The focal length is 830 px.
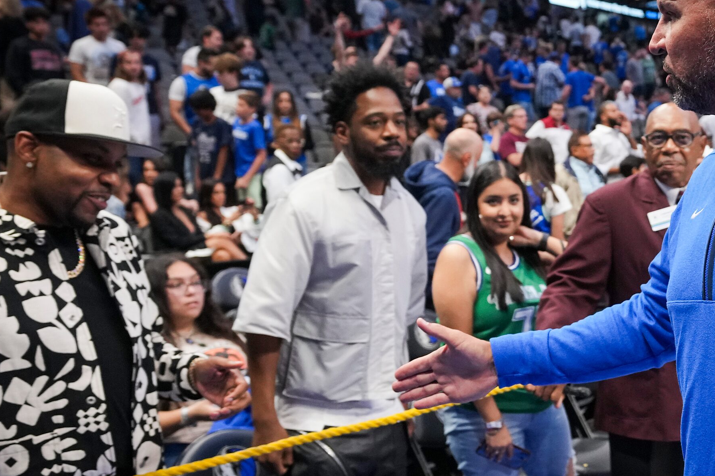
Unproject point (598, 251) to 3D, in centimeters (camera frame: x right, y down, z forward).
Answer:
(78, 4, 263)

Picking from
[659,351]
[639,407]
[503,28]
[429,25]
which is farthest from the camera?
[503,28]

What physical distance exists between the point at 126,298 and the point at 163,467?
88 cm

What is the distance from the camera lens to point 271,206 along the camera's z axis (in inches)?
225

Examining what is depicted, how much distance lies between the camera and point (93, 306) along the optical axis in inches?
83.1

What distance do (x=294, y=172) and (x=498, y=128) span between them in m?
2.88

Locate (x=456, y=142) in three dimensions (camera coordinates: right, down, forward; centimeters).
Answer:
(62, -59, 515)

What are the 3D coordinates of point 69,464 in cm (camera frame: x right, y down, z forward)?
(-66, 52, 198)

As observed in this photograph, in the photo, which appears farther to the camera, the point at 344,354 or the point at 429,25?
the point at 429,25

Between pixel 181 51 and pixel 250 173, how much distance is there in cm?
538

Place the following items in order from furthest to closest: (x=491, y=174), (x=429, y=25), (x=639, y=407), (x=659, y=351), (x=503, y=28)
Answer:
1. (x=503, y=28)
2. (x=429, y=25)
3. (x=491, y=174)
4. (x=639, y=407)
5. (x=659, y=351)

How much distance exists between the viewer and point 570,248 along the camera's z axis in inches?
106

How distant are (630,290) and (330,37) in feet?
43.9

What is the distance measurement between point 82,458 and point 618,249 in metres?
1.68

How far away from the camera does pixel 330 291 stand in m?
2.67

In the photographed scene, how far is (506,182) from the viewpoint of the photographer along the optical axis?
10.3 feet

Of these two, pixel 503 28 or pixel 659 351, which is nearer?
pixel 659 351

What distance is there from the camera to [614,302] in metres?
2.76

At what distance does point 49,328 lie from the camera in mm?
1993

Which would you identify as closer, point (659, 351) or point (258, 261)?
point (659, 351)

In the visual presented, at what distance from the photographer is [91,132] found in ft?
6.78

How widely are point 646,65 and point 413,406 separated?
55.1 ft

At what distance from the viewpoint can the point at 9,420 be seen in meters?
1.92
